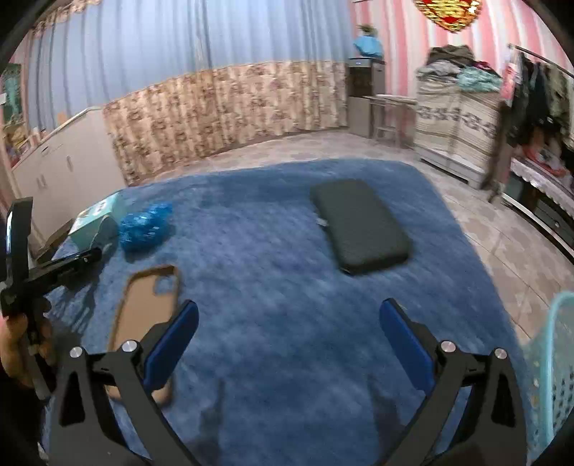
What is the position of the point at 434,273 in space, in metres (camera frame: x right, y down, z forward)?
(0.140, 0.037, 0.176)

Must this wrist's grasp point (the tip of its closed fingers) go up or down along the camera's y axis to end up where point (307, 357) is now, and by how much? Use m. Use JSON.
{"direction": "down", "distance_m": 0.050}

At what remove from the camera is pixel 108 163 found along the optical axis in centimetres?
126.8

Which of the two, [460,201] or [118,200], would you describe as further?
[460,201]

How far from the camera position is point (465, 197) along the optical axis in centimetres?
121.4

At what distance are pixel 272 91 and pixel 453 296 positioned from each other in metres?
2.577

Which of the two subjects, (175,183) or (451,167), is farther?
(451,167)

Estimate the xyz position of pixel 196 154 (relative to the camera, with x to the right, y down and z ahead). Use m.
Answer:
(-0.980, -0.853, 2.093)

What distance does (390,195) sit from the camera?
280 millimetres

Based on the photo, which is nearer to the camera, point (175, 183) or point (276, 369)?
point (276, 369)

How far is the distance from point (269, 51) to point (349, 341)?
264.3 centimetres

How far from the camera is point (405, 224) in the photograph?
0.764 ft

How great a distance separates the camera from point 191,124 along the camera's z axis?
188.1 cm

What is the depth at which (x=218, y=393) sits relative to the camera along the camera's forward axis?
11.8 centimetres

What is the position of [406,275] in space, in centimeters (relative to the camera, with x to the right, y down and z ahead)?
(10.9, 3.7, 18.1)

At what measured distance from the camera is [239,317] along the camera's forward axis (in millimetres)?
169

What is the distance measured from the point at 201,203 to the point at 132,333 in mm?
216

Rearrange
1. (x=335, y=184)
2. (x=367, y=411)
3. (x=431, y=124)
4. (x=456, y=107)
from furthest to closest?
(x=431, y=124), (x=456, y=107), (x=335, y=184), (x=367, y=411)

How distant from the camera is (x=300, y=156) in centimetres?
189.8

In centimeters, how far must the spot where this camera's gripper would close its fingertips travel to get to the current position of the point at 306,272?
7.3

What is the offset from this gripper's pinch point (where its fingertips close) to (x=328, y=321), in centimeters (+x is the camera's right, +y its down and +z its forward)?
(3.0, 3.0, 3.0)

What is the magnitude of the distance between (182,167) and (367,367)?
2.368 metres

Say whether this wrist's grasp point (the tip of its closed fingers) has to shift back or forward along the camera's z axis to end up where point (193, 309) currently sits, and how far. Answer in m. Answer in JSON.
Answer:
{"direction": "back", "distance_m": 0.035}

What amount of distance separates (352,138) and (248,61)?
1.475 metres

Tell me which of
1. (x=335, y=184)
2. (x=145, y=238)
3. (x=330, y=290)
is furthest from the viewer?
(x=335, y=184)

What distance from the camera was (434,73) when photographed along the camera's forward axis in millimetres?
1123

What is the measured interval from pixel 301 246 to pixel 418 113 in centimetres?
204.1
